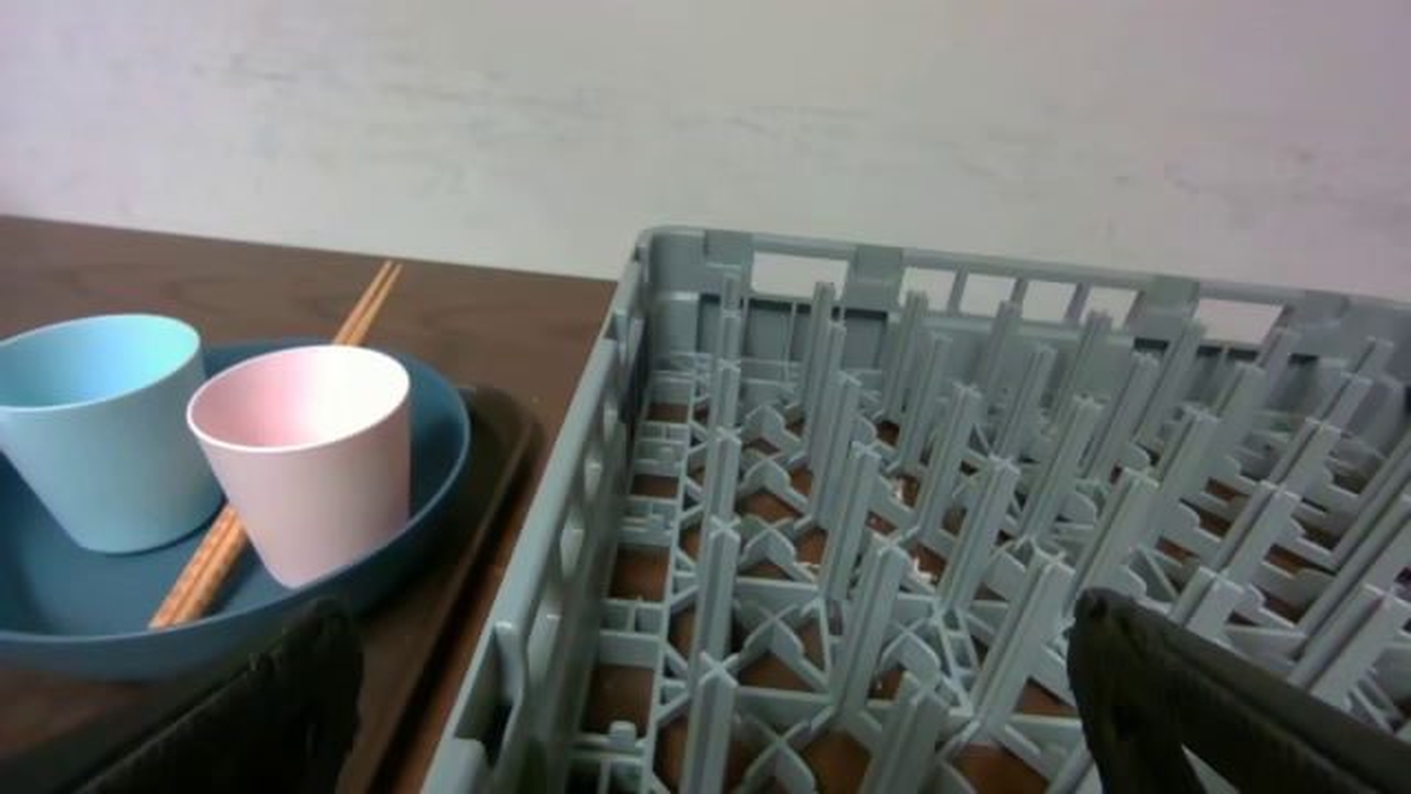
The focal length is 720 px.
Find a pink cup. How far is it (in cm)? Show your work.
Position in the image: (300, 417)
Opposite edges: (273, 353), (375, 546)
Apparent size = √((375 - 273)² + (546 - 353)²) = 218 px
Physical size ≈ 9.0 cm
Depth = focal length · physical size / apparent size = 720 · 9.0 / 218 = 29.7 cm
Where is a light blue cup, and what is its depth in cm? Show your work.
Position in the image: (100, 373)
Opposite edges: (90, 319), (120, 551)
Apparent size = √((120 - 90)² + (551 - 319)²) = 234 px
Physical size ≈ 9.9 cm
Depth = focal length · physical size / apparent size = 720 · 9.9 / 234 = 30.5 cm
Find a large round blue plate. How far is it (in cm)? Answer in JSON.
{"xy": [80, 596], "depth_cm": 28.6}
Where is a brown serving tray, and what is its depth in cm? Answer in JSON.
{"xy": [51, 704], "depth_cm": 25.0}
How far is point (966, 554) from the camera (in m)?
0.297
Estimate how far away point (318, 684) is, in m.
0.086
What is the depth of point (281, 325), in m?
0.500
